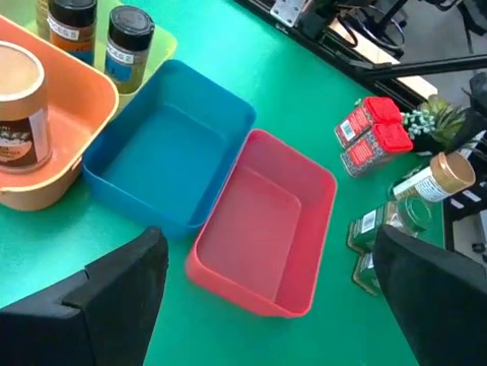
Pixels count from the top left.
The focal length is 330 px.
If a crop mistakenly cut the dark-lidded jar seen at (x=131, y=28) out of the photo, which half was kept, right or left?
right

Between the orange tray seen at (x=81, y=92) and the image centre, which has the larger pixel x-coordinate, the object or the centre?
the centre

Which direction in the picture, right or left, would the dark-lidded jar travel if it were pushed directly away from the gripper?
left

